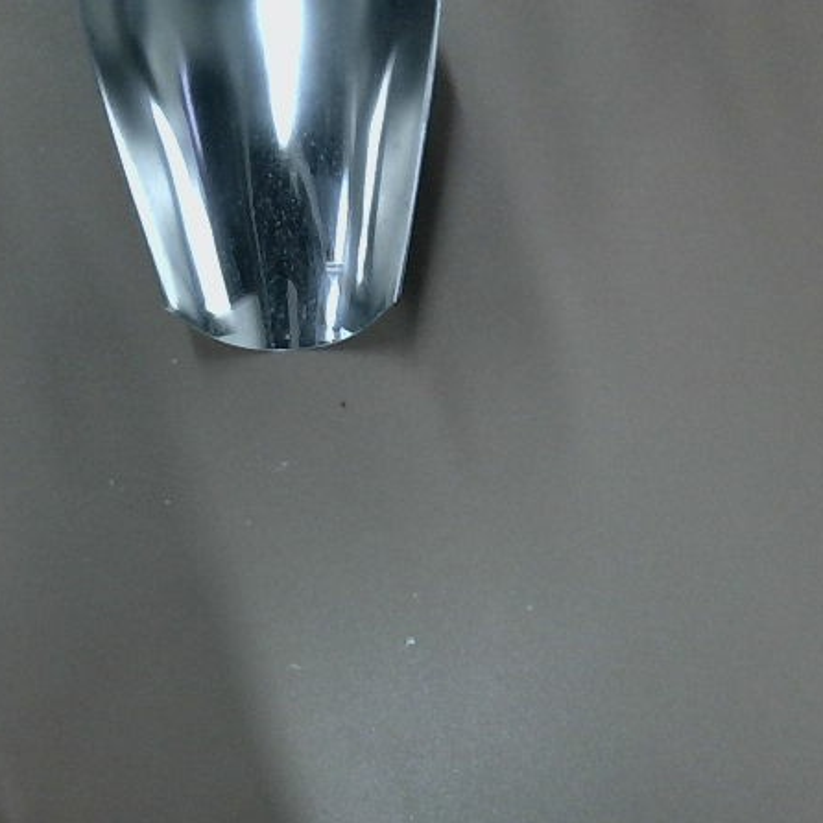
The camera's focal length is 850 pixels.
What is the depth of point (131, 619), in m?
0.278
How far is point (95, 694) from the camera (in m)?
0.280
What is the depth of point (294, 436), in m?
0.274
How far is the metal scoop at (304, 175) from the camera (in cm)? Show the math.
Physical size ≈ 8.4 cm
Edges: (124, 175), (419, 175)
Size in pixels = 419 − 124 = 295 px
Depth = focal length × physical size ÷ size in pixels = 850 × 8.4 ÷ 295 = 24.2 cm
